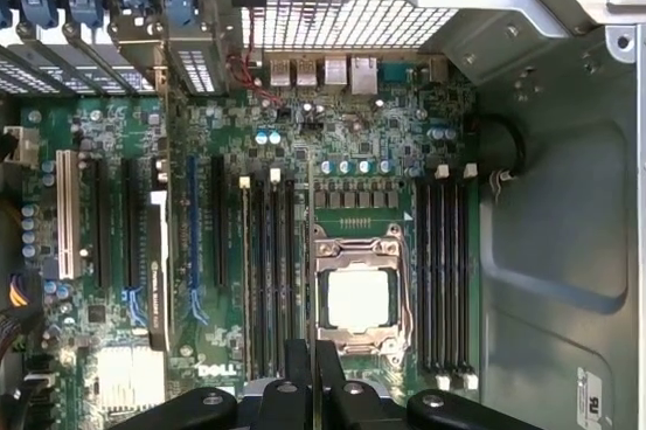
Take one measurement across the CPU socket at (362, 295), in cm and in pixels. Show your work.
Real span: about 8.2 cm
Edges: (361, 238), (365, 354)
Apparent span = sqrt((365 - 361)^2 + (354 - 238)^2) = 116 px
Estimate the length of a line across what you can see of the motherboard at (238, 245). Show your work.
Real span: about 31.5 cm
Edges: (25, 271), (477, 218)
Apparent span = sqrt((477 - 25)^2 + (271 - 218)^2) = 455 px
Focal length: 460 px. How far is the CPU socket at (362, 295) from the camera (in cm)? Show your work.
Distance from the camera = focal length * real span / apparent span = 460 * 8.2 / 116 = 32.5 cm
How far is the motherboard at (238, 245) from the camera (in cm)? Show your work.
Distance from the camera = focal length * real span / apparent span = 460 * 31.5 / 455 = 31.8 cm
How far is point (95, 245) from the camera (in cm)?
30.8
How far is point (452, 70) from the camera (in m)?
0.319
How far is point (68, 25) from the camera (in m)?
0.206
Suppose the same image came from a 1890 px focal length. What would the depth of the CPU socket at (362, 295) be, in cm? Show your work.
Distance from the camera = focal length * real span / apparent span = 1890 * 8.2 / 116 = 133.6 cm
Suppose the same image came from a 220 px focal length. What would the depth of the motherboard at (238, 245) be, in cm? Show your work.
Distance from the camera = focal length * real span / apparent span = 220 * 31.5 / 455 = 15.2 cm
